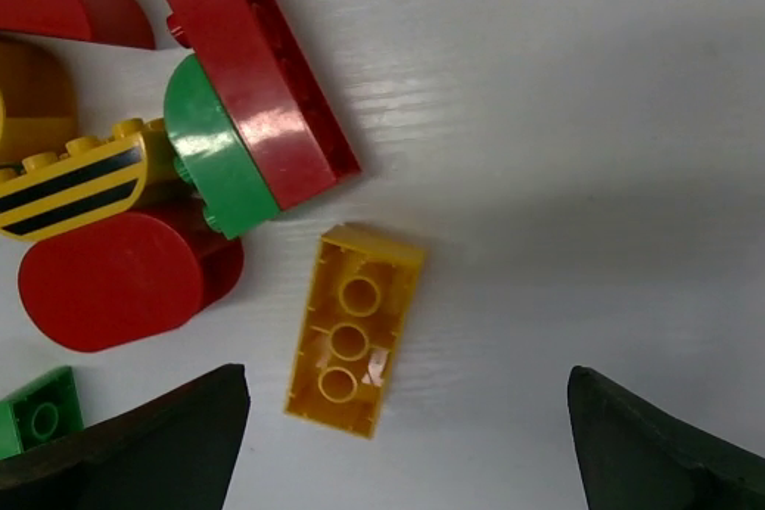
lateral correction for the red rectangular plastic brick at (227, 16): 5 cm left.
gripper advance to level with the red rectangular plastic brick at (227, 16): 7 cm.
